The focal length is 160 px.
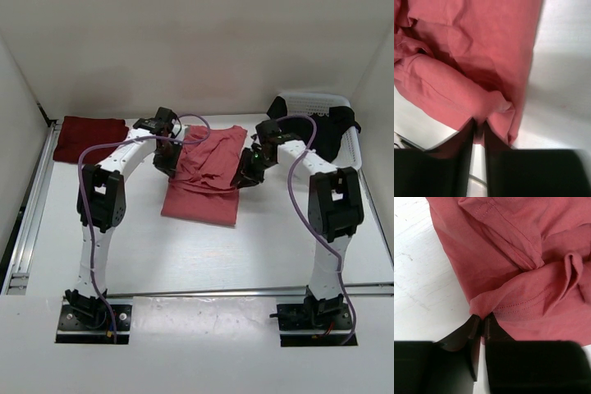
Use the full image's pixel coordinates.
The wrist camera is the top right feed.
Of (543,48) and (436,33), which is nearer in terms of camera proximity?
(543,48)

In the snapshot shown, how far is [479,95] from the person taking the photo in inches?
5.60

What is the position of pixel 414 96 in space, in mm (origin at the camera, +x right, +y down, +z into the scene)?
(-130, -4, 263)

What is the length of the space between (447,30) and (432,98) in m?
0.086

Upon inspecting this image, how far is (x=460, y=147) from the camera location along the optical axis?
0.078m

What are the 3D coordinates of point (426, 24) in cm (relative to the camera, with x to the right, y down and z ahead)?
(-7.9, -8.8, 18.9)

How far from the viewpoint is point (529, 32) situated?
13.6 centimetres

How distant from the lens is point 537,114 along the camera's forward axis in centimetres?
18.8

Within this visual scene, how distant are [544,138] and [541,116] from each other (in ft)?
0.119

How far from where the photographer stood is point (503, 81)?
17.4cm

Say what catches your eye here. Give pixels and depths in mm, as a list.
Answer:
- pink shirt [469,61]: 181 mm

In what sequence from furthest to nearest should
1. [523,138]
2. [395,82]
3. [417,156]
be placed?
[395,82]
[523,138]
[417,156]

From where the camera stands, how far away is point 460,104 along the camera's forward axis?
0.496 feet

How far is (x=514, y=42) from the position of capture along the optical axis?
0.472 feet

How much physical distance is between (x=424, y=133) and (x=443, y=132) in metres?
0.115

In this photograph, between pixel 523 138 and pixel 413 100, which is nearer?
pixel 523 138

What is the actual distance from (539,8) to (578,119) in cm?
11.1

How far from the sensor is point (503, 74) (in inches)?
6.65
